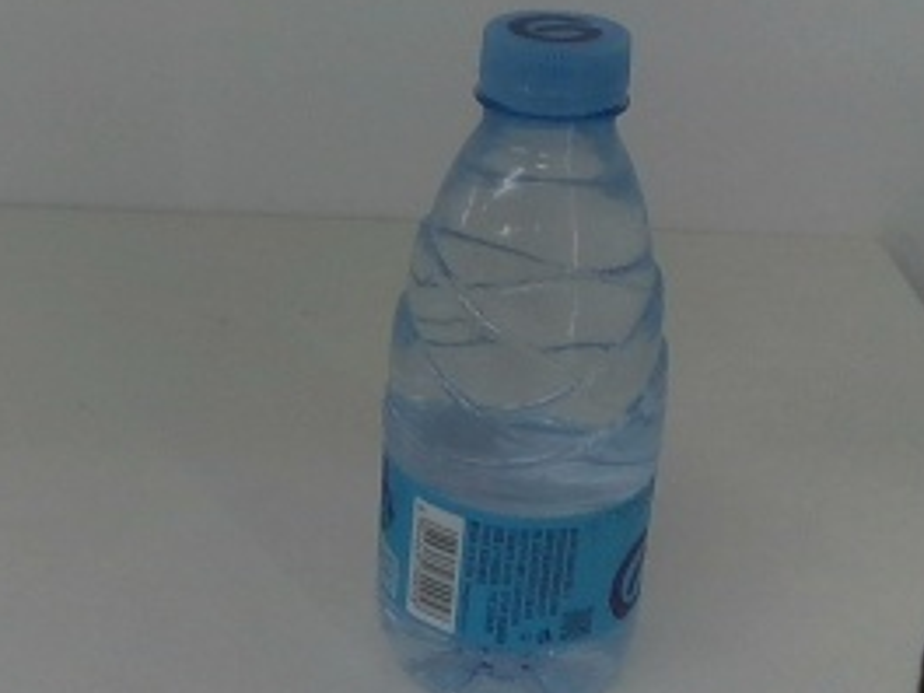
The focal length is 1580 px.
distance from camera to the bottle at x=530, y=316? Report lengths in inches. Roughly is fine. 14 inches
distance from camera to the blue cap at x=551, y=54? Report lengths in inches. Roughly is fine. 13 inches
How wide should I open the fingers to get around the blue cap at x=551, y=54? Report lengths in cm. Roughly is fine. 3 centimetres
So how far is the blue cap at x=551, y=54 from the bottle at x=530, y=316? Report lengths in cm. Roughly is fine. 6 centimetres
